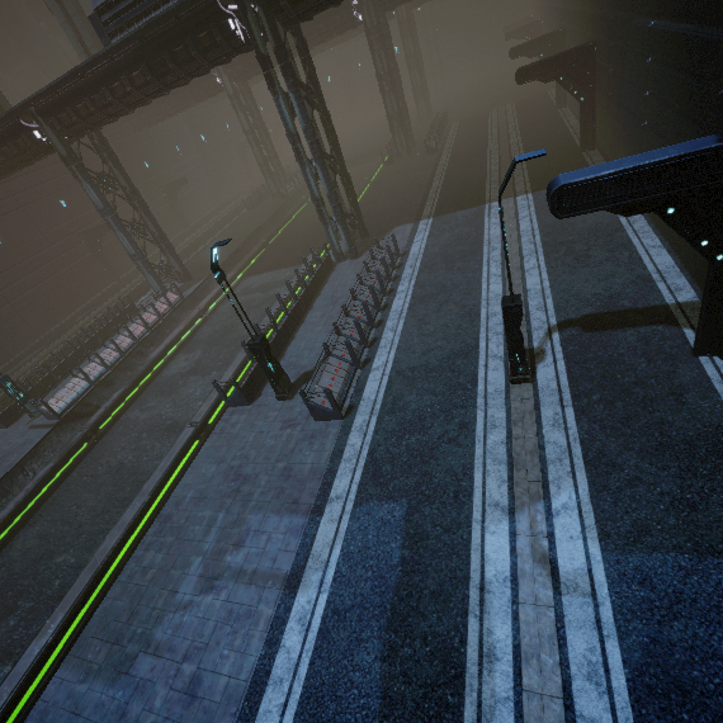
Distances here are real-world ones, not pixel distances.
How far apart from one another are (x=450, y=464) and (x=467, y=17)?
72.3 meters

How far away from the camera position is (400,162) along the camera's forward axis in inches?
1412

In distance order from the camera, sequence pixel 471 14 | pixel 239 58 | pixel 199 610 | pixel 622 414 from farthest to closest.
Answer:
pixel 471 14 → pixel 239 58 → pixel 622 414 → pixel 199 610

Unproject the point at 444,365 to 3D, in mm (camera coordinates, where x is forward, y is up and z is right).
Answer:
(12770, -147, 2558)

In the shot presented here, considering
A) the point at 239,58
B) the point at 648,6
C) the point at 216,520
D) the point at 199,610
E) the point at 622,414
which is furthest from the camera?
the point at 239,58

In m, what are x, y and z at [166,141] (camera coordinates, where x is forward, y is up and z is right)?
(45.19, 24.86, -22.10)

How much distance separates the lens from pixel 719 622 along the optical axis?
246 inches

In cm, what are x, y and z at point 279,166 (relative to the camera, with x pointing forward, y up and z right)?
(4245, 2041, -867)

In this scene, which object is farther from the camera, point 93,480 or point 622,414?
point 93,480

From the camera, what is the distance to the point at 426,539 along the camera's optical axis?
8581 millimetres

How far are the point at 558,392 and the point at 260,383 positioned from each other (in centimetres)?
997

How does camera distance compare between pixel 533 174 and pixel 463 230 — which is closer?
pixel 463 230

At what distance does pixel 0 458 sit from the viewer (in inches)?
688

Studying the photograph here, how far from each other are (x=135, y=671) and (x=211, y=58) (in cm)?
2179

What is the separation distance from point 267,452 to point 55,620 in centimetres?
688

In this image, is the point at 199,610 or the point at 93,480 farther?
the point at 93,480

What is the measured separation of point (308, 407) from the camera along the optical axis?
12.3m

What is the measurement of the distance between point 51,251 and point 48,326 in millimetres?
6240

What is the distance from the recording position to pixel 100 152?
24.1 meters

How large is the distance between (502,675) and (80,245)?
4199cm

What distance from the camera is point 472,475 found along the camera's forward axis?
31.0 feet

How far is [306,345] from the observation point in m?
16.5

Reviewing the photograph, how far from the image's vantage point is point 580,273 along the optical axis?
14302 mm
